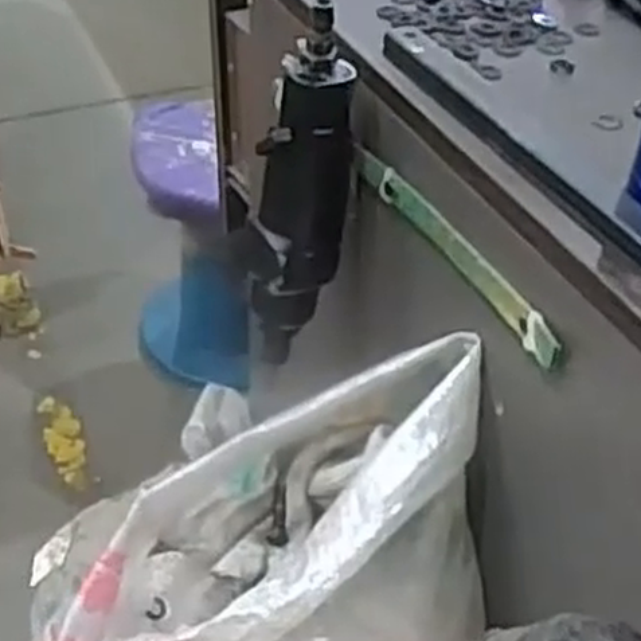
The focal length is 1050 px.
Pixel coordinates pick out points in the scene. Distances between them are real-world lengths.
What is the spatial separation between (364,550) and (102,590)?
156 mm

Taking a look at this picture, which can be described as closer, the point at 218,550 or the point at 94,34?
the point at 218,550

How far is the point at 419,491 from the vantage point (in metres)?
0.528

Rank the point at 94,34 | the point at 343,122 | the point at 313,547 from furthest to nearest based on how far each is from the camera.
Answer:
the point at 94,34, the point at 343,122, the point at 313,547

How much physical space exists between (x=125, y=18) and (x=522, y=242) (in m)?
1.780

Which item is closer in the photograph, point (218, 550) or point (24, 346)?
point (218, 550)

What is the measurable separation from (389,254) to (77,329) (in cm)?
81.8

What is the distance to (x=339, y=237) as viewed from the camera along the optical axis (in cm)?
62.0

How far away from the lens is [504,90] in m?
0.556

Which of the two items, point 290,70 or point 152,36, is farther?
point 152,36

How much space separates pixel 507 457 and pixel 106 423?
0.780 meters

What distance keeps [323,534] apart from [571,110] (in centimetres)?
25.5

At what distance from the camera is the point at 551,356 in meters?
0.475

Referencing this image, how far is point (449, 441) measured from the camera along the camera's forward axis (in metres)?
0.535

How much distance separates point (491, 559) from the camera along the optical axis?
0.593 metres

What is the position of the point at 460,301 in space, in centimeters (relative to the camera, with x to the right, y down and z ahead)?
(7.3, -1.0, 54.9)

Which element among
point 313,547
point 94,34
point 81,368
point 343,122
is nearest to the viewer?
point 313,547

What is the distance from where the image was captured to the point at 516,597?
576 mm

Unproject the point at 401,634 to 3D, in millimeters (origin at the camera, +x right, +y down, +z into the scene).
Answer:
(41, 159, 539)

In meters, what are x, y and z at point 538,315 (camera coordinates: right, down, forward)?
(0.100, -0.003, 0.481)

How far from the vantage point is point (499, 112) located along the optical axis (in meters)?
0.530

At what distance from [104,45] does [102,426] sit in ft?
3.324

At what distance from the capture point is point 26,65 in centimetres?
193.3
